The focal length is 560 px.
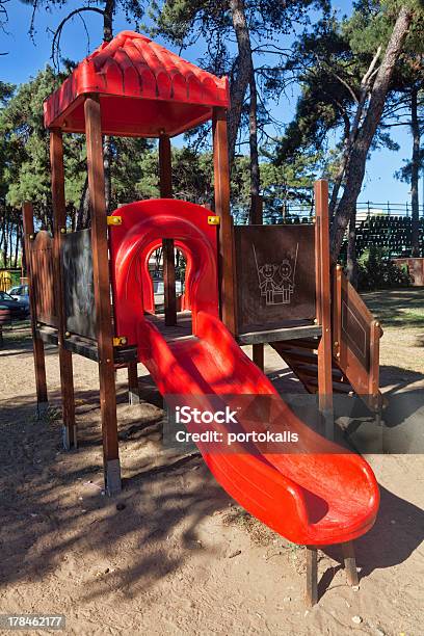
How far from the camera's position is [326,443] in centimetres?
412

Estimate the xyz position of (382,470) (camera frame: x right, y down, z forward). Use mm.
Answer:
(1621, 1444, 5297)

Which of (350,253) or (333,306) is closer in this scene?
(333,306)

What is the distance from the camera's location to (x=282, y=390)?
27.2 feet

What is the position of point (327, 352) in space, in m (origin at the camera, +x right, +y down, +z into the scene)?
(1.22, 0.37, 5.88)

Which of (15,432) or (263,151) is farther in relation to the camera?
(263,151)

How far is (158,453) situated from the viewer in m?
5.79

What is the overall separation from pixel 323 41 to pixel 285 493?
21829 millimetres

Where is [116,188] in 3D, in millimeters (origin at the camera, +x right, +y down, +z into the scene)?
(-5301, -7212, 31141)

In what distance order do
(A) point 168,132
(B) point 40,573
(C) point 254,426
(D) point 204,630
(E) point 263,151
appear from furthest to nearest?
1. (E) point 263,151
2. (A) point 168,132
3. (C) point 254,426
4. (B) point 40,573
5. (D) point 204,630

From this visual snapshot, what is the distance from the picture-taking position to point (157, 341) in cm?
468

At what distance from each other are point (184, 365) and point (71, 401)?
170 centimetres

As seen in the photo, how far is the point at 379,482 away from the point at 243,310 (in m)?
2.01

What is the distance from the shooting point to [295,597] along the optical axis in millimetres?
3416

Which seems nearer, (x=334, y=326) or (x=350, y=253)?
(x=334, y=326)

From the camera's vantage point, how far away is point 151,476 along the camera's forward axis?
206 inches

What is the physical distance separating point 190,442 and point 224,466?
2.51m

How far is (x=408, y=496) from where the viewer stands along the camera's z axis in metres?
4.77

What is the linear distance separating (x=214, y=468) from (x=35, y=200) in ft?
107

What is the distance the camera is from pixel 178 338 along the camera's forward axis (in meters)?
5.46

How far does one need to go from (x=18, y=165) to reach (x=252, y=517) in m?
33.9

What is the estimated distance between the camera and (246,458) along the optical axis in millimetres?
3508

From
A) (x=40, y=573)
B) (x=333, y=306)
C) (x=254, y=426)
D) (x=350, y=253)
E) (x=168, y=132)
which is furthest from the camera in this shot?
(x=350, y=253)
